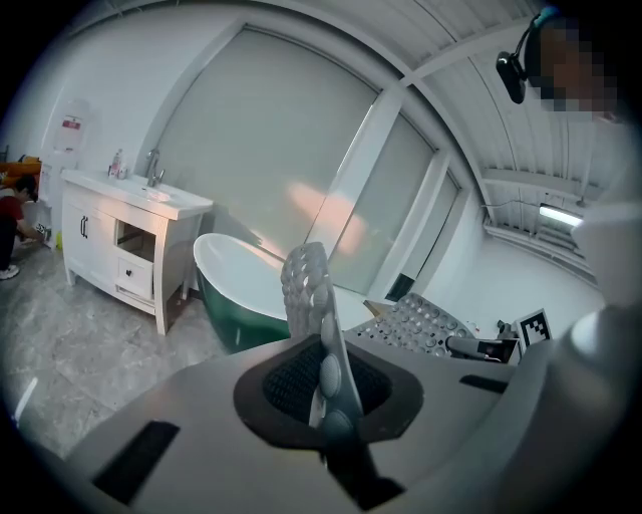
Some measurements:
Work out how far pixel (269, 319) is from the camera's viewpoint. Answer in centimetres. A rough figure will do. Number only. 53
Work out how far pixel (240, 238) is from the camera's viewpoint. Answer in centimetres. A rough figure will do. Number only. 118
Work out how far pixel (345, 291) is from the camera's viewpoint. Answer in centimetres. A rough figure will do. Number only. 170
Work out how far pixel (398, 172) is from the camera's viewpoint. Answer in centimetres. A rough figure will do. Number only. 142
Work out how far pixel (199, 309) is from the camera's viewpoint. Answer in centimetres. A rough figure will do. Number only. 99
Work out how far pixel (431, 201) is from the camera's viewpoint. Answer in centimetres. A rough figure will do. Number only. 145
